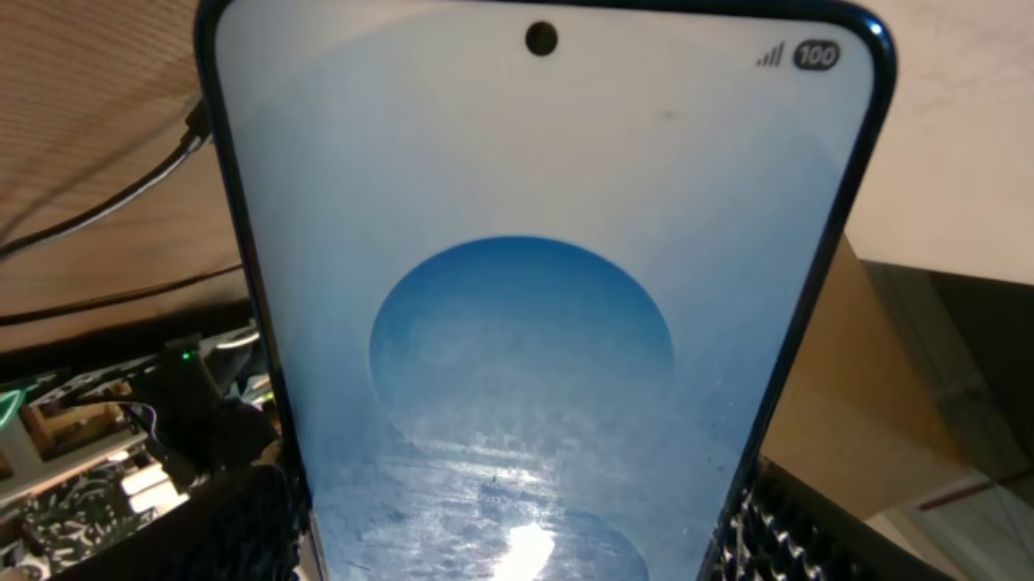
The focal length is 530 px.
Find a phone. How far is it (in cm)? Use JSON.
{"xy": [543, 178], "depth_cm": 6.2}
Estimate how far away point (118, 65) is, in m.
0.156
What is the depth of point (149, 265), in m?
0.312
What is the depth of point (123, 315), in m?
0.368
